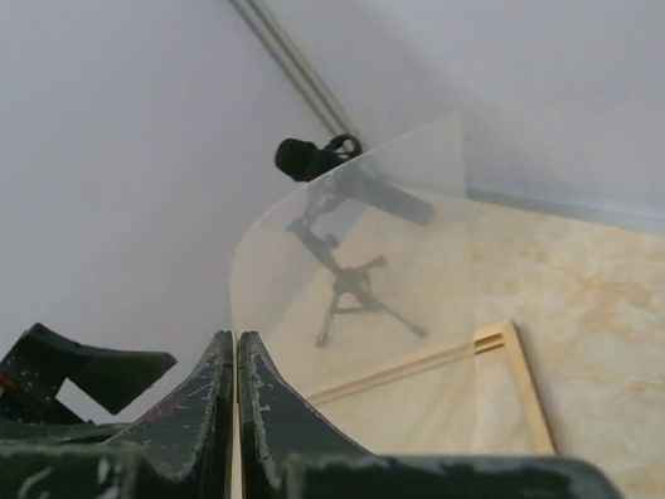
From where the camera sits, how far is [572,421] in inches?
22.60

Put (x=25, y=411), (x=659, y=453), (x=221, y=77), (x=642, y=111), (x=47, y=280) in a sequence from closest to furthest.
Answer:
(x=25, y=411), (x=659, y=453), (x=642, y=111), (x=47, y=280), (x=221, y=77)

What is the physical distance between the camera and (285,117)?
2.978 ft

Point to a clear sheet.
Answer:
(373, 250)

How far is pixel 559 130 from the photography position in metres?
0.670

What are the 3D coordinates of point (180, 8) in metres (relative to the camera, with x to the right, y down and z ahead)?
(-0.219, -0.346, 0.766)

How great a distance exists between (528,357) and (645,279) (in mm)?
146

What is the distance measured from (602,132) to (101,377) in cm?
56.7

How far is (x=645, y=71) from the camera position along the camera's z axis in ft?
1.764

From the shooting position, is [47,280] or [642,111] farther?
[47,280]

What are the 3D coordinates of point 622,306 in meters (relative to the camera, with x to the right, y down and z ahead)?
(0.305, 0.062, 0.626)

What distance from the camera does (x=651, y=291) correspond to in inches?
24.41

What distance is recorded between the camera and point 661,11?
48.5 centimetres

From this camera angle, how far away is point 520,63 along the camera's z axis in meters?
0.621

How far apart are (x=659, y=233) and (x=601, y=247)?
0.057 meters

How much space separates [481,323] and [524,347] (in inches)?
2.57

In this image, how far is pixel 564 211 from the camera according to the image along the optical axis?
0.752m

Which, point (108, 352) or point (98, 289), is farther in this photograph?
point (98, 289)
